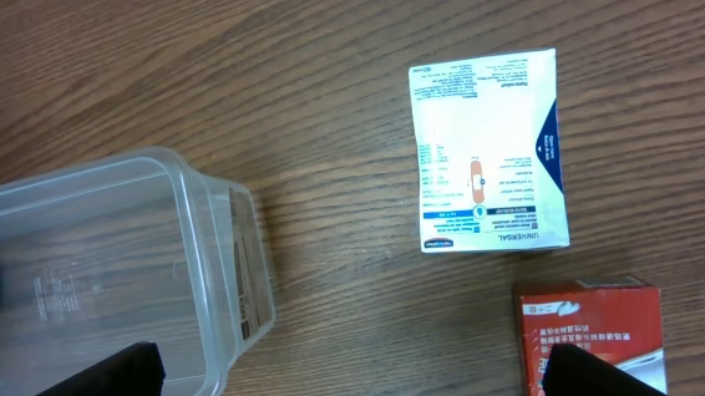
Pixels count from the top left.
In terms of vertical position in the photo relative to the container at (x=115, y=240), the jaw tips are further down.
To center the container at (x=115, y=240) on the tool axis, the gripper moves 7.4 inches left and 3.1 inches down.
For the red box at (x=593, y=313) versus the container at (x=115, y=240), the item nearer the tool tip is the red box.
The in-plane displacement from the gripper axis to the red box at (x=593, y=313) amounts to 5.3 inches right and 2.7 inches down.
